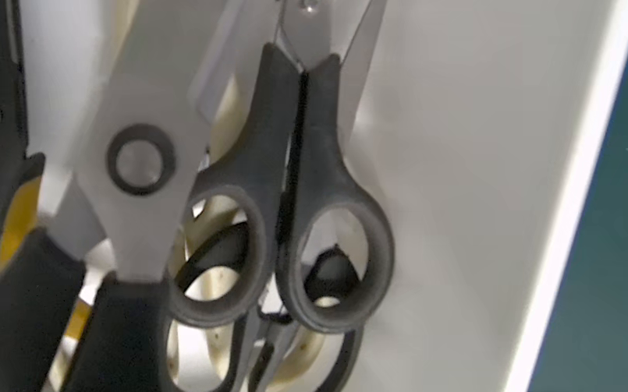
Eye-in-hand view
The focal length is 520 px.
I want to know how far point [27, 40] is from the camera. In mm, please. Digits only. 112
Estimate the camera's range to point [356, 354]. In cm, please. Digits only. 15.1
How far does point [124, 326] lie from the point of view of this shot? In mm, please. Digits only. 73
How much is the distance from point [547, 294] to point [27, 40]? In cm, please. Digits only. 12.2
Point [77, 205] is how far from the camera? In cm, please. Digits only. 6.7
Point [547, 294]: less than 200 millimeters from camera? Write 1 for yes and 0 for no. 1
